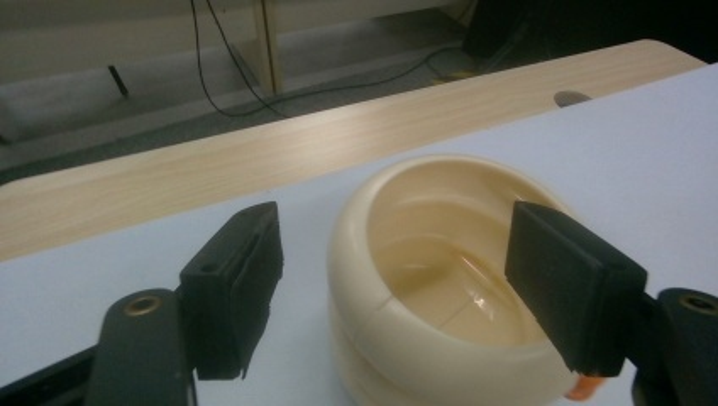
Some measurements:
[request] The spot at (586,271) and the spot at (276,95): which of them is farther from the lens?
[reply] spot at (276,95)
[request] what is distance between the spot at (93,83) and the spot at (705,207)
[millimeters] Leave out the unit.
[reply] 1859
[request] Guess how far the spot at (290,317) is from the lens. [millimeters] Leave out the unit.
[reply] 208
[request] I'd like the distance from the camera to the spot at (165,261). [millimeters] Leave out the unit.
[reply] 225
[request] Of the two, the spot at (705,207) and the spot at (215,347), which one is farther back?
[reply] spot at (705,207)
[request] I want to know how far the spot at (93,83) is from the camera. [millimeters] Leave out the unit.
[reply] 1474
